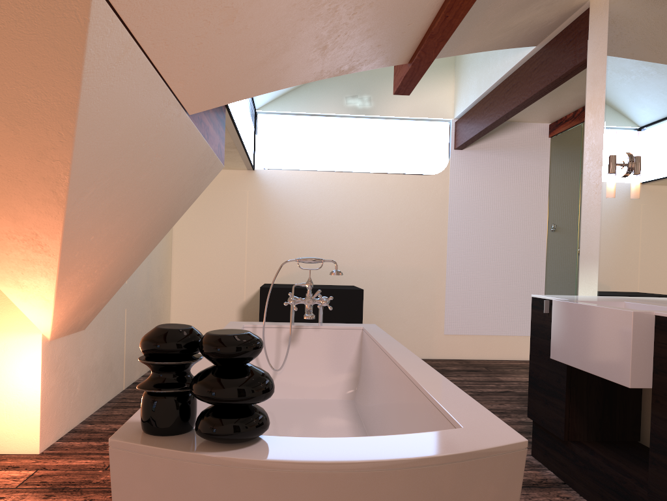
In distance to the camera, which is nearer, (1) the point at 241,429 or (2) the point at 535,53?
(1) the point at 241,429

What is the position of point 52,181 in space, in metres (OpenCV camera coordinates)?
(-0.86, -0.28, 1.77)

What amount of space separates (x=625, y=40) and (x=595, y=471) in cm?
209

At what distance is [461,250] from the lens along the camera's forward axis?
6.05 m

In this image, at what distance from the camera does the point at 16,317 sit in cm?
284

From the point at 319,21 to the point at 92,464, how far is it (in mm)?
2236

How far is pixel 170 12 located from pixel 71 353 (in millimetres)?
2351

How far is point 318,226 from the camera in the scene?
594cm

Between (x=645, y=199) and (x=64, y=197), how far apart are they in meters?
2.45

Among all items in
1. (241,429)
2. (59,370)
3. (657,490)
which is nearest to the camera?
(241,429)

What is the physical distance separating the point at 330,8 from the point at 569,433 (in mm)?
2082

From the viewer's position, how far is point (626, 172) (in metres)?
2.81

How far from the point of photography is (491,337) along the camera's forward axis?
6106 millimetres

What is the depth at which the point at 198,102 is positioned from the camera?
219cm

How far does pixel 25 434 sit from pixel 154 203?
1.33 metres

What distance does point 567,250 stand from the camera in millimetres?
5636

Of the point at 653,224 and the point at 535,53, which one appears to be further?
the point at 535,53

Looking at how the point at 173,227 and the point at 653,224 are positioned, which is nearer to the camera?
the point at 653,224

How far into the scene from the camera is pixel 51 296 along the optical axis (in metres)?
2.48

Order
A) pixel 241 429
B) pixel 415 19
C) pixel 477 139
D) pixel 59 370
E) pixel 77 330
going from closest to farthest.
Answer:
pixel 241 429 → pixel 415 19 → pixel 59 370 → pixel 77 330 → pixel 477 139

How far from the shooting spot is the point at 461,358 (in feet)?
20.0

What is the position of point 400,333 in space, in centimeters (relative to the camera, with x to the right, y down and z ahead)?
(71, 62, 604)

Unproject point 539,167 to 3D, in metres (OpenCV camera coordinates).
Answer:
(2.18, -1.12, 6.11)
